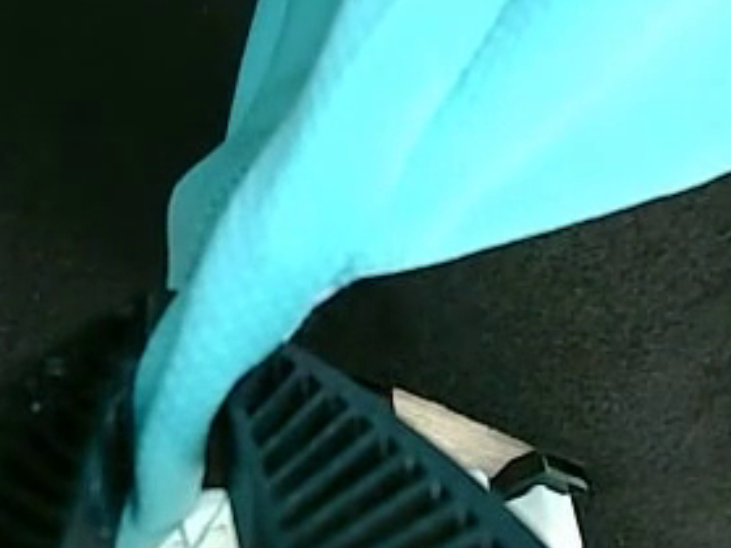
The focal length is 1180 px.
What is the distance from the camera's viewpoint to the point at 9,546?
95 millimetres

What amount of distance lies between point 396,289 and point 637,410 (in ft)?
0.194

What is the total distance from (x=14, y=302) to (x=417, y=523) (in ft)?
0.536

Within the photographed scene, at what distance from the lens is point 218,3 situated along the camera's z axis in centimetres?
21.5

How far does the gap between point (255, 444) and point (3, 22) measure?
13.7cm

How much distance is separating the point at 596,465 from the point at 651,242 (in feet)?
0.179

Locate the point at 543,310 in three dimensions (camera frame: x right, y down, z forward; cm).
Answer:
(3.6, 0.7, 24.6)

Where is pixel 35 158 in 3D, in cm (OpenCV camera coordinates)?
(-6.4, -2.2, 22.7)

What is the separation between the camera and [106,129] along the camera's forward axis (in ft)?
0.740

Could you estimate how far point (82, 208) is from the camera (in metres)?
0.232

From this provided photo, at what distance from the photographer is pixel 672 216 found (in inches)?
9.29

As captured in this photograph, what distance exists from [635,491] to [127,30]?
0.486 feet

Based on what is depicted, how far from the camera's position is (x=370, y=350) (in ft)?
0.820

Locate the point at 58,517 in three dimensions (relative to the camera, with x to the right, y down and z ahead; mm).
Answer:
(-25, 20, 99)

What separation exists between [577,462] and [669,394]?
0.025 metres

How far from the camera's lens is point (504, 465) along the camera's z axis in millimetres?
260

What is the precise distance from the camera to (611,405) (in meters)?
0.257

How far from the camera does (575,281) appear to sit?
0.797 feet
